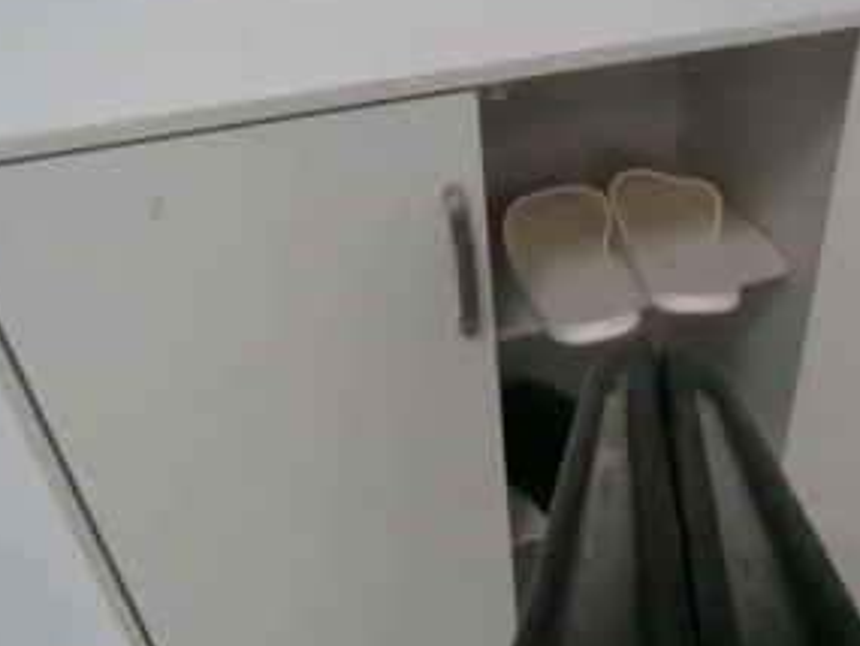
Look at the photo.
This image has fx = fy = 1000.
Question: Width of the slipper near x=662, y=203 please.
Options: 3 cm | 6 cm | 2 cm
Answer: 6 cm

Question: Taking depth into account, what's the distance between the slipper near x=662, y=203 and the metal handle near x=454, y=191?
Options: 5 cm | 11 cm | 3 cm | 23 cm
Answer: 23 cm

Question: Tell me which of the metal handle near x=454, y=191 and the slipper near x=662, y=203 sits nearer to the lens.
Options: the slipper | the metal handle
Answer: the metal handle

